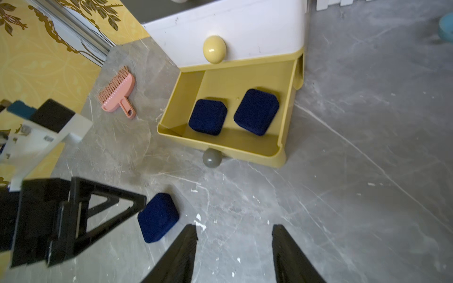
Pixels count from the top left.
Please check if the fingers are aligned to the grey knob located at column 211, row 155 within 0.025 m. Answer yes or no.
No
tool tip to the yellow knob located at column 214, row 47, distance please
~18.3 cm
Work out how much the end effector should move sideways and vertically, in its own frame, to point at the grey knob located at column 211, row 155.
Left by 3.0 cm; down by 3.1 cm
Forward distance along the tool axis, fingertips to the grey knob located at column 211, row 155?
~13.4 cm
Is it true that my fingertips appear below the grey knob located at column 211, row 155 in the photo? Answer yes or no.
Yes
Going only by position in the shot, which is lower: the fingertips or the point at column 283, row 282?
The point at column 283, row 282
